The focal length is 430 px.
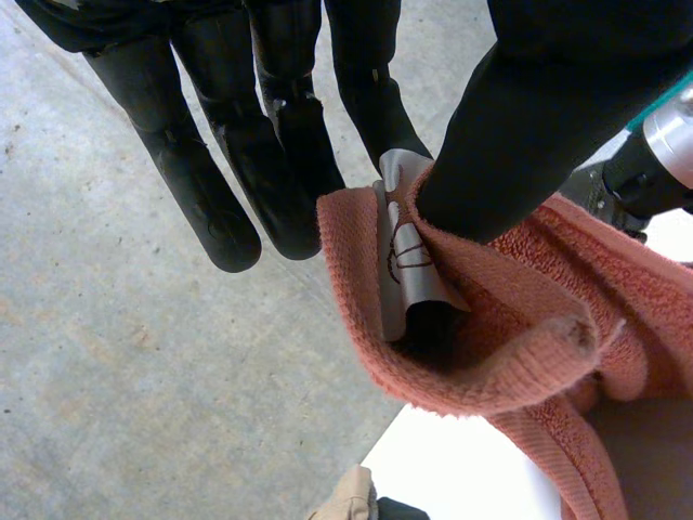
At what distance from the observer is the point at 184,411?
2.188 ft

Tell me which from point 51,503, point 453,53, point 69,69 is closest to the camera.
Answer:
point 51,503

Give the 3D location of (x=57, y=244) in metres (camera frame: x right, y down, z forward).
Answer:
(-0.462, -0.031, 0.672)

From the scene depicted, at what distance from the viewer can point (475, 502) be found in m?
0.399

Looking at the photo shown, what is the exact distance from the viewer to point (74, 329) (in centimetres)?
65.5

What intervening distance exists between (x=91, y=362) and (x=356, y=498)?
47.5 cm

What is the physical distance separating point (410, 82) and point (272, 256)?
0.459 meters

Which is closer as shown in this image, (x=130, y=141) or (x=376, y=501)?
(x=376, y=501)

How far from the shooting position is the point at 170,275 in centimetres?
70.0

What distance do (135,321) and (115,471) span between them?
0.225 meters

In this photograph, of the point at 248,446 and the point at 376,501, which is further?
the point at 248,446

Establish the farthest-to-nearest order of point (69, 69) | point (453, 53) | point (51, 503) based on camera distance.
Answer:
point (453, 53) → point (69, 69) → point (51, 503)

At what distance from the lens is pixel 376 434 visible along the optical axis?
0.721 m

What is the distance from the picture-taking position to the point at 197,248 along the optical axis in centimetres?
71.7

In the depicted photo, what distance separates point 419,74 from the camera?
87.3cm

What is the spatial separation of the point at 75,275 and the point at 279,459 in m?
0.439

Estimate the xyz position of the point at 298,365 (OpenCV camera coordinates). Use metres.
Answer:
(-0.083, 0.172, 0.716)

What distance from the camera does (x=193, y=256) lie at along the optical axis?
2.339 ft

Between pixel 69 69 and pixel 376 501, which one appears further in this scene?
pixel 69 69

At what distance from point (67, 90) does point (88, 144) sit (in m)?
0.105

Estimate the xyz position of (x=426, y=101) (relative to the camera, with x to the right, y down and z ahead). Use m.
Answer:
(0.160, -0.331, 0.864)

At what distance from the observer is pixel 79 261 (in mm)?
674

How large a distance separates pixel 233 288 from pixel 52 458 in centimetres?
35.7
